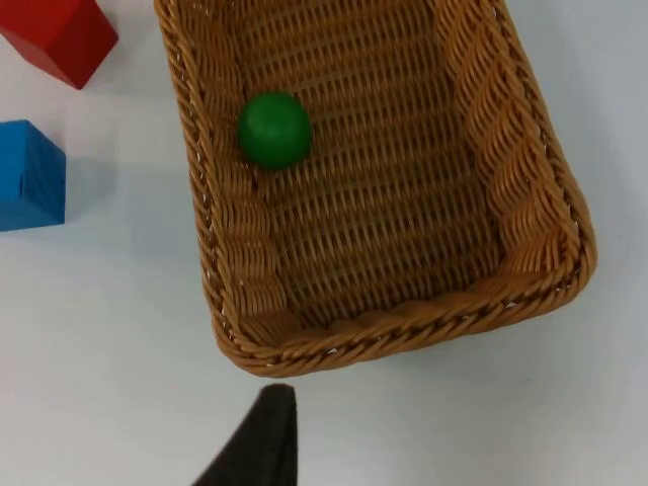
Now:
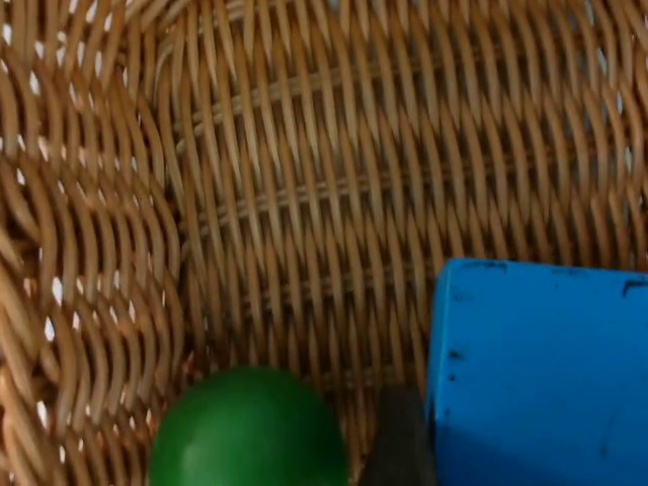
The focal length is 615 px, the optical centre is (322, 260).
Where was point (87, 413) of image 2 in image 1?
[213, 101]
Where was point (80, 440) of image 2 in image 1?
[211, 107]
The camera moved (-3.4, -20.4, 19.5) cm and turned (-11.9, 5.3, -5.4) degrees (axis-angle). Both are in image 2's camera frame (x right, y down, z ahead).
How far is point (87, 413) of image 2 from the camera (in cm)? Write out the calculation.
Match in image 1: (213, 101)
Lens distortion: small
With the camera's turn undone = (213, 101) rotated by (11.9, -5.3, 5.4) degrees = (165, -64)
Shift in y = -64 - 413 = -477 px
Pixels from centre = -64 - 260 = -324 px
Depth = (focal length * move down - pixels from centre * move ahead) / shift = (615 * (-20.4) - (-324) * 19.5) / (-477) = (-12546 - (-6318)) / (-477) = -6228 / (-477) = 13.1 cm
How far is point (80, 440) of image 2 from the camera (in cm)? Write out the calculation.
Match in image 1: (211, 107)
Lens distortion: small
With the camera's turn undone = (211, 107) rotated by (11.9, -5.3, 5.4) degrees = (162, -57)
Shift in y = -57 - 440 = -497 px
Pixels from centre = -57 - 260 = -317 px
Depth = (focal length * move down - pixels from centre * move ahead) / shift = (615 * (-20.4) - (-317) * 19.5) / (-497) = (-12546 - (-6181.5)) / (-497) = -6364.5 / (-497) = 12.8 cm
